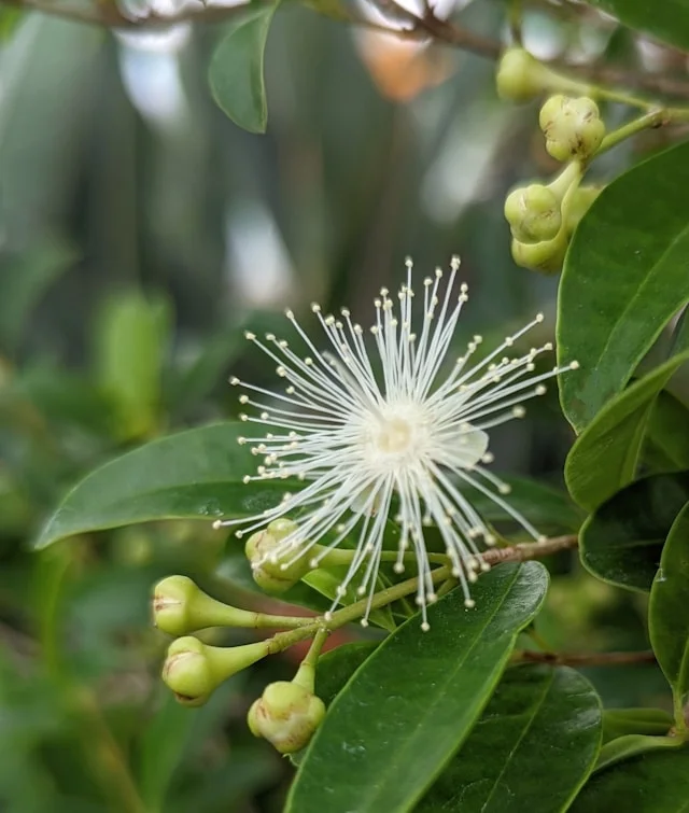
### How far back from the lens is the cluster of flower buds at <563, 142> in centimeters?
It's about 12.1 centimetres away.

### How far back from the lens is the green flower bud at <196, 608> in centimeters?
It's about 12.1 centimetres away.

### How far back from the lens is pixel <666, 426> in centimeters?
It's about 13.3 centimetres away.

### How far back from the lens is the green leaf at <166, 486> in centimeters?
It's about 13.3 centimetres away.

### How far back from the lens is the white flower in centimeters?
It's about 12.9 centimetres away.

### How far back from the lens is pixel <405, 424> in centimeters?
It's about 12.9 centimetres away.

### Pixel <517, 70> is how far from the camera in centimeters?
13.4 centimetres or so.

